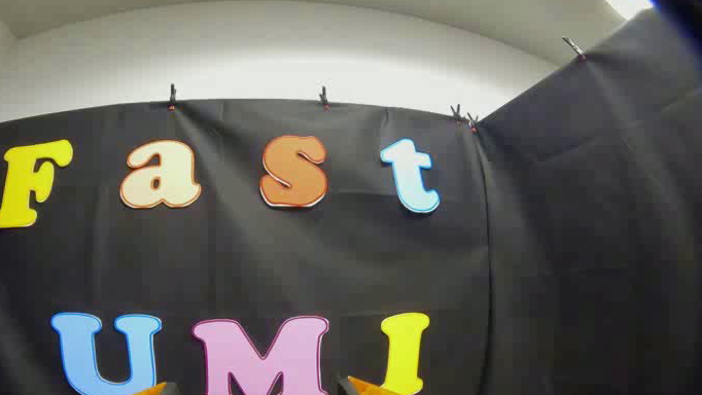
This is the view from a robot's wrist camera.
What is the distance between the surface at (x=281, y=130) and the surface at (x=27, y=304), measured point to point? Answer: 0.951 metres
Depth order question: does the surface at (x=200, y=258) come after the surface at (x=251, y=106) going away from the camera? Answer: no
Estimate the distance between the camera and the surface at (x=461, y=373). Answer: 0.829 metres
I need to know which is nearer the camera, the surface at (x=300, y=339) or the surface at (x=281, y=130). Answer: the surface at (x=300, y=339)
Guess how far the surface at (x=258, y=130) is from the lens. Answer: 0.910 metres
